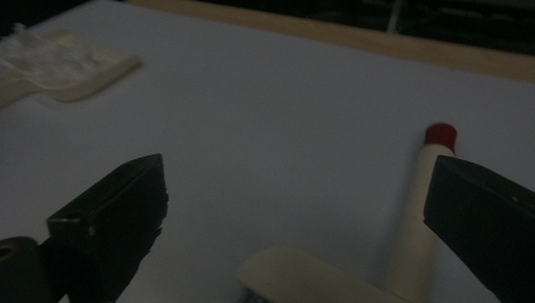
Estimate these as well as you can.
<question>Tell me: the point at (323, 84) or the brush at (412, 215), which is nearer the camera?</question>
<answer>brush at (412, 215)</answer>
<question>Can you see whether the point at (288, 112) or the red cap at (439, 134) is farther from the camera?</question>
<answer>point at (288, 112)</answer>
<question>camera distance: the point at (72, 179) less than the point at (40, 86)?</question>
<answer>yes</answer>
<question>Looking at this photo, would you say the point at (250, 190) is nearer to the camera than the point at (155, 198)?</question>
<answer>no</answer>
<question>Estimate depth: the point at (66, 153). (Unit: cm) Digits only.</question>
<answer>24.5</answer>
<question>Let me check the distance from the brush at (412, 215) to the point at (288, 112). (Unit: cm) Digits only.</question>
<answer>13.6</answer>
